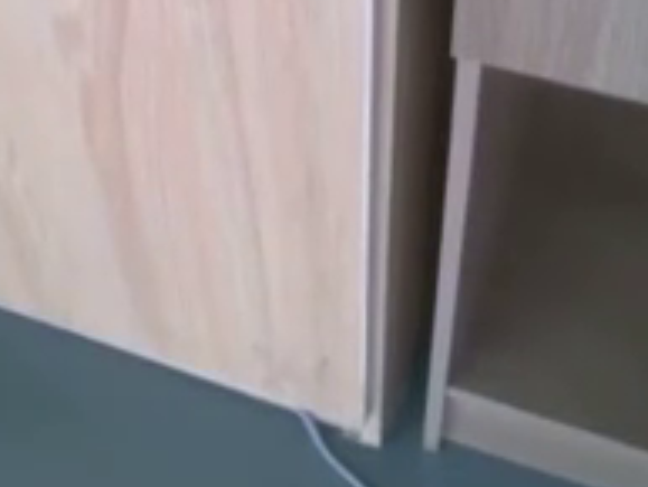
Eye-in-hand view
Input: Check whether the point at (253, 377) lies at a greater depth than the point at (142, 209). (Y/N)
Output: Y
Input: how far away is the point at (72, 58) from the camera in this shot
I need it in cm. Number only.
Output: 70.7
Input: Give me the direct distance from the point at (72, 58) to the point at (253, 377). I need it in cm. Number only.
Output: 38.6
Input: camera to the point at (360, 471) distance pls
I need it in cm. Number only.
Output: 106.2
Input: How far is the point at (280, 169) from me, looking through this camera (cm)? Number only.
Output: 73.3
Input: camera to the point at (434, 287) distance pls
I need it in cm. Number only.
Output: 94.4
